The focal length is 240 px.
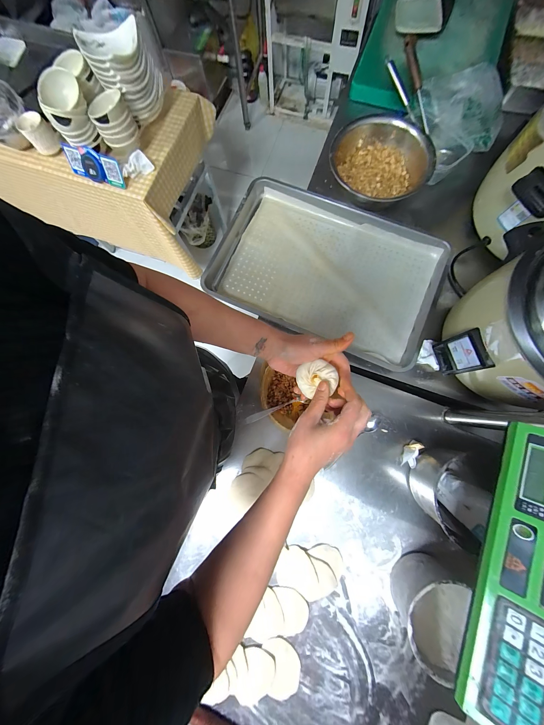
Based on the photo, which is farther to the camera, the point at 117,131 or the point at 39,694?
the point at 117,131

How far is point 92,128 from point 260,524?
1.253m

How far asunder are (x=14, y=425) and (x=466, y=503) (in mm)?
683

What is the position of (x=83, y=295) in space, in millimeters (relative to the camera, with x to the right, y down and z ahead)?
(-156, -55, 195)

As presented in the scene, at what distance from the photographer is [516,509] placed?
0.983 ft

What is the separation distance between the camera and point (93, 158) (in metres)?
0.813

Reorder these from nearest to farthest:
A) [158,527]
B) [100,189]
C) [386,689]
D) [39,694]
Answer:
[39,694] < [158,527] < [386,689] < [100,189]

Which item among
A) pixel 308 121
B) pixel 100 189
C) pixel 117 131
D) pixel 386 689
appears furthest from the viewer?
pixel 308 121

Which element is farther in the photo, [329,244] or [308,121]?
[308,121]

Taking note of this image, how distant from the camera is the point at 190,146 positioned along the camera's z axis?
3.084 feet

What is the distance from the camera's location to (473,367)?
0.474m

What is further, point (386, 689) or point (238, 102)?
point (238, 102)

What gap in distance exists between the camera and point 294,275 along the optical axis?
0.679 meters

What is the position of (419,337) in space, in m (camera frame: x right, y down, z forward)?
(0.388, -0.067, 0.622)

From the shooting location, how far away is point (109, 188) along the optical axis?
2.833 feet

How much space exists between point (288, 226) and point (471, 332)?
0.541m

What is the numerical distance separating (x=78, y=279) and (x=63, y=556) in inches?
7.63

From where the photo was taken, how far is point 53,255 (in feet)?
0.684

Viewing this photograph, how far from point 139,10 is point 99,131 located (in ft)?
4.787

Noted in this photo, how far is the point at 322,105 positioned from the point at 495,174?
1.687 metres

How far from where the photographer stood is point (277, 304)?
0.667m

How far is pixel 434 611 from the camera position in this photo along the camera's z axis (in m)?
0.480

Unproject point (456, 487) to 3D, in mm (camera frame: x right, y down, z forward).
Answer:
(378, 256, 485)
